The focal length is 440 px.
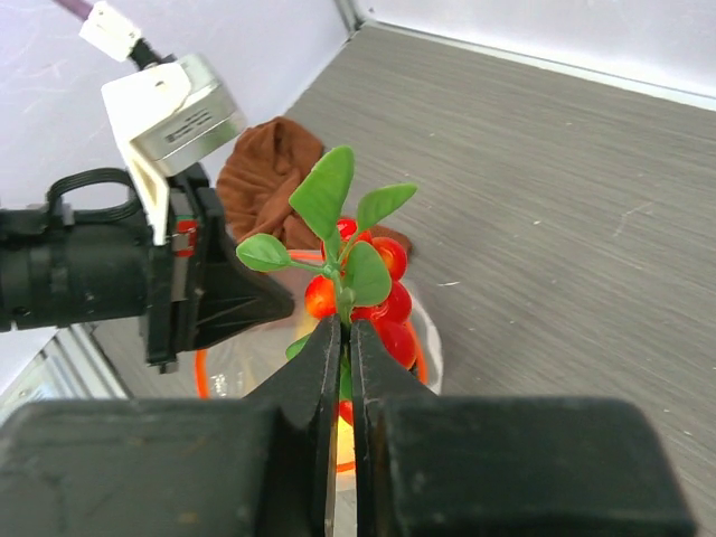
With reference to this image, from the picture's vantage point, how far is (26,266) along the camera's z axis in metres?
0.19

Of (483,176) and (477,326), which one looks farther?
(483,176)

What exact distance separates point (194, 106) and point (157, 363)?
0.443ft

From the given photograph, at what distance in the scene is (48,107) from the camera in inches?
22.21

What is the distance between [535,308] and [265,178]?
0.43 m

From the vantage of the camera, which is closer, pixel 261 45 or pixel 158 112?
pixel 158 112

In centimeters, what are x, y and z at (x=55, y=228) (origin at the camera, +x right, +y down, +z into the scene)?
(-13.9, -2.1, 20.3)

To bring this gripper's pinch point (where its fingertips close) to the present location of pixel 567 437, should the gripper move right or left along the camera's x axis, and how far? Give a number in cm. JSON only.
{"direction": "right", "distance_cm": 1.8}

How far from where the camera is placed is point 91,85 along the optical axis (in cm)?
58.6

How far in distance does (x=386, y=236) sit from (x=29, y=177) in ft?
1.60

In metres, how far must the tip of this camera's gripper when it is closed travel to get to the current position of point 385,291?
0.02

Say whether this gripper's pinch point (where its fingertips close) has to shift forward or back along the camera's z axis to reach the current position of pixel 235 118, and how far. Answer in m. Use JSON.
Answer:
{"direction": "forward", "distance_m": 0.038}

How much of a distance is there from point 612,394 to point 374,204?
0.37 m

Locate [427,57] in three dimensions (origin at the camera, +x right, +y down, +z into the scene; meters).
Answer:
(0.120, -0.340, 0.688)

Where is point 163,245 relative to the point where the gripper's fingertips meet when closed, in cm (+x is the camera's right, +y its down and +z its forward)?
(-8.4, -3.1, 5.1)

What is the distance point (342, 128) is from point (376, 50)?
0.17 metres

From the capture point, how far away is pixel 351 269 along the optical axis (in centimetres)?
15.4

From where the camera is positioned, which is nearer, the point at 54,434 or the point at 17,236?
the point at 54,434

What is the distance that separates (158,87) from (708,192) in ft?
1.72

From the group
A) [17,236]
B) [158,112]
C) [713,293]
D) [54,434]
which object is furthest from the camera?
[713,293]

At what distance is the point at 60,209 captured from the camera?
210 mm

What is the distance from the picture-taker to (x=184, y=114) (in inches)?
6.79

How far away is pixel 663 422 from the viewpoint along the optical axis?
382 mm

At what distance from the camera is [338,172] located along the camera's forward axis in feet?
0.45

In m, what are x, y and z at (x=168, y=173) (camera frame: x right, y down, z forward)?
(-0.078, -0.042, 0.186)

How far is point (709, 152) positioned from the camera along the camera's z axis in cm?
46.6

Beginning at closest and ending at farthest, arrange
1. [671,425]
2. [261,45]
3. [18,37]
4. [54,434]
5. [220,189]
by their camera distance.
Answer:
[54,434]
[671,425]
[18,37]
[220,189]
[261,45]
